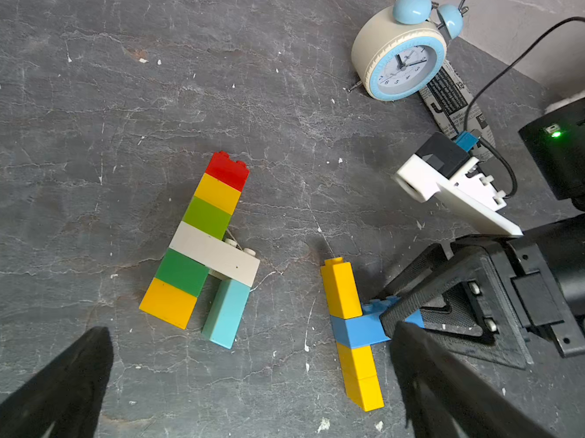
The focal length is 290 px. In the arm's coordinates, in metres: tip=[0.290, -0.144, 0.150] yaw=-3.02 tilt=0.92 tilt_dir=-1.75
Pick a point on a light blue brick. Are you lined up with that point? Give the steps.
Light blue brick: at (225, 315)
Where the gripper would land, going straight down: (185, 327)
Gap right in the picture ~ 0.021 m
Gap up in the picture ~ 0.008 m
Picture right, in the arm's axes = (cos(yaw), sin(yaw)) = (cos(-3.02), sin(-3.02)) = (-0.993, -0.121)
Picture up, in the arm's axes = (-sin(yaw), cos(yaw)) = (0.121, -0.993)
Move = gap right * picture right + gap up * picture up = 0.021 * (-0.993, -0.121) + 0.008 * (0.121, -0.993) = (-0.020, -0.010) m
Goal = tip + move = (0.290, -0.144) + (-0.020, -0.010) = (0.270, -0.154) m
Distance to move = sqrt((-0.020)**2 + (-0.010)**2) = 0.022 m
Lined up (within 0.02 m)? 0.022 >= 0.02, so no
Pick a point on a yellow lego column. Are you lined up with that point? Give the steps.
Yellow lego column: at (342, 288)
Where the gripper would land, going straight down: (185, 327)
Gap right in the picture ~ 0.119 m
Gap up in the picture ~ 0.026 m
Picture right, in the arm's axes = (cos(yaw), sin(yaw)) = (cos(-3.02), sin(-3.02)) = (-0.993, -0.121)
Picture up, in the arm's axes = (-sin(yaw), cos(yaw)) = (0.121, -0.993)
Move = gap right * picture right + gap up * picture up = 0.119 * (-0.993, -0.121) + 0.026 * (0.121, -0.993) = (-0.115, -0.040) m
Goal = tip + move = (0.290, -0.144) + (-0.115, -0.040) = (0.175, -0.184) m
Distance to move = sqrt((-0.115)**2 + (-0.040)**2) = 0.122 m
Lined up (within 0.02 m)? 0.122 >= 0.02, so no
